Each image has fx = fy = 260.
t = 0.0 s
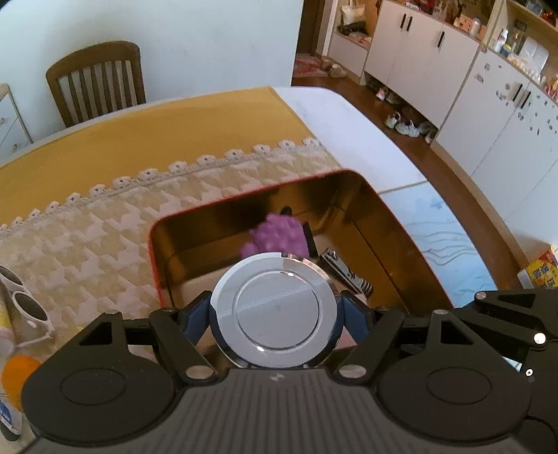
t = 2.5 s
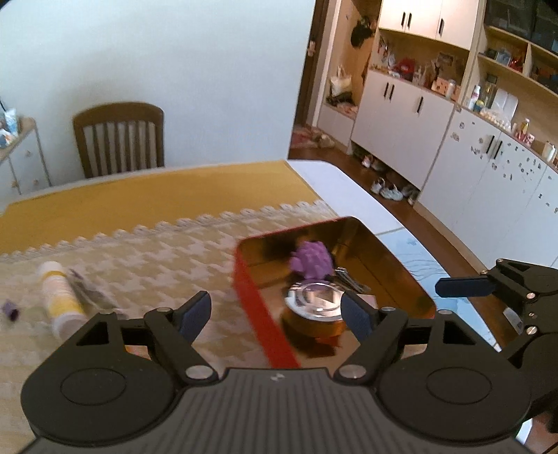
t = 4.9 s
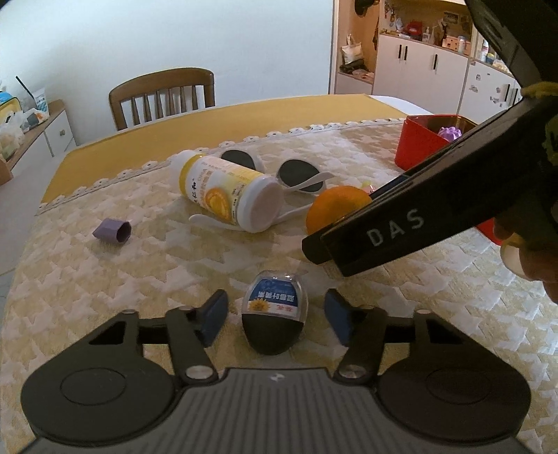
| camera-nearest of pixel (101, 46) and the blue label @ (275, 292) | The blue label @ (275, 292) |
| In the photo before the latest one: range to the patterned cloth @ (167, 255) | 33.1 centimeters |
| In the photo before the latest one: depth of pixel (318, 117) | 288.2 centimeters |
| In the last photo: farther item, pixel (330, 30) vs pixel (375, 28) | Pixel (375, 28) |
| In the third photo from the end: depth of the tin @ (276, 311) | 12.7 centimeters |
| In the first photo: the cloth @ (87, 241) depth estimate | 21.7 centimeters |
